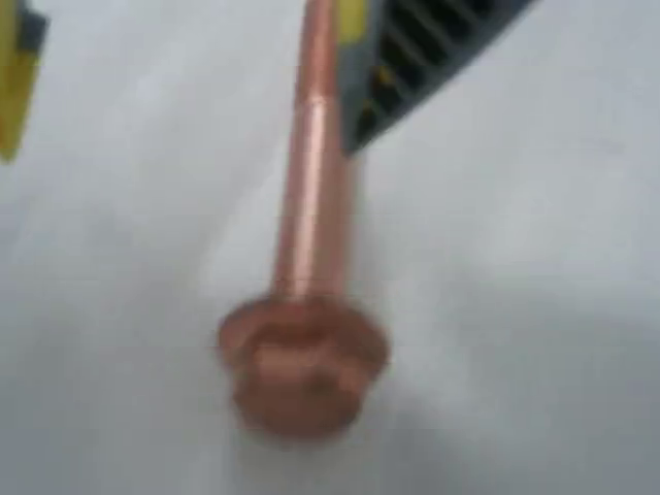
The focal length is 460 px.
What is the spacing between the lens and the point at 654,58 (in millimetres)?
137

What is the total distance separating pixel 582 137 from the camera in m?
0.15

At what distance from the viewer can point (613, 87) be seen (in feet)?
0.46

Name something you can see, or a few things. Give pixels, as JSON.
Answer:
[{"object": "copper bolt", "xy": [305, 350]}]

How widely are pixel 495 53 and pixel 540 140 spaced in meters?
0.03

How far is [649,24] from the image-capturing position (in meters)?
0.13

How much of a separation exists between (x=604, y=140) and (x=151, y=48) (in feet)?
0.46

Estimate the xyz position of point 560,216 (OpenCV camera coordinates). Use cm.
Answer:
(7.7, -1.0, 15.7)

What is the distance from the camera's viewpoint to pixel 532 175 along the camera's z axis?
15.1 centimetres

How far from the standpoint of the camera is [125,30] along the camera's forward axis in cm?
13.2

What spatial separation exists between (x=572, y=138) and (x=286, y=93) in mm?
90

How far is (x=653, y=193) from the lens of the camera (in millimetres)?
154

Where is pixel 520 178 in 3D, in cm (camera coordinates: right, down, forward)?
(6.2, -2.2, 15.2)

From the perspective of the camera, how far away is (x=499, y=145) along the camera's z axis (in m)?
0.15
